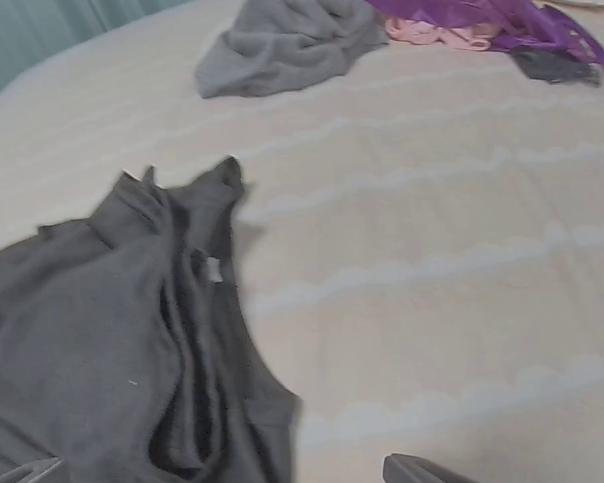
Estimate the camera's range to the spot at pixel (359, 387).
15.6 centimetres
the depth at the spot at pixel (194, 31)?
68.0 centimetres
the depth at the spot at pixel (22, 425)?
13.2 centimetres
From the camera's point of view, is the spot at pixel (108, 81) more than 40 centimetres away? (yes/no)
yes
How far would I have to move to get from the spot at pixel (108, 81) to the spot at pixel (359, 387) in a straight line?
67.5 centimetres
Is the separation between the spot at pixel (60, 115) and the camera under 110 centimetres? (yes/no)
yes
